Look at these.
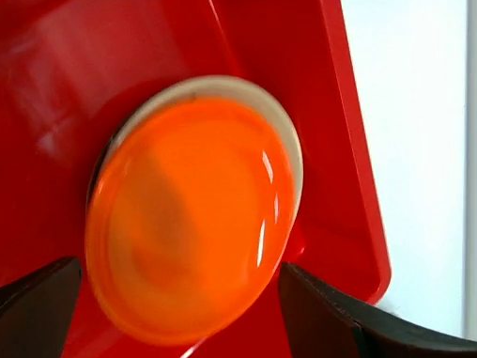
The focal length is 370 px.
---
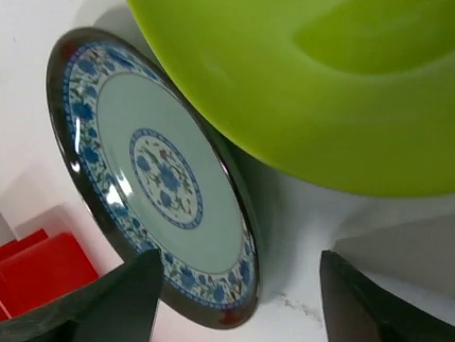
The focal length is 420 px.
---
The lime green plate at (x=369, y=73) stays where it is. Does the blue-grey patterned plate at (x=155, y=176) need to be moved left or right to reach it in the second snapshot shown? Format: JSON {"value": "right"}
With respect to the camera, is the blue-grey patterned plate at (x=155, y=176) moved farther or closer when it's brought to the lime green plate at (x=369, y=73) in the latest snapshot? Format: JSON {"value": "closer"}
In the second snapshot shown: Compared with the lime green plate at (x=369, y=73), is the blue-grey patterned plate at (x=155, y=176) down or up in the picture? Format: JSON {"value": "down"}
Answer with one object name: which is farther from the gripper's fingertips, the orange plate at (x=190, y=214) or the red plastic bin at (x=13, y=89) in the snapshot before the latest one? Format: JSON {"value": "red plastic bin"}
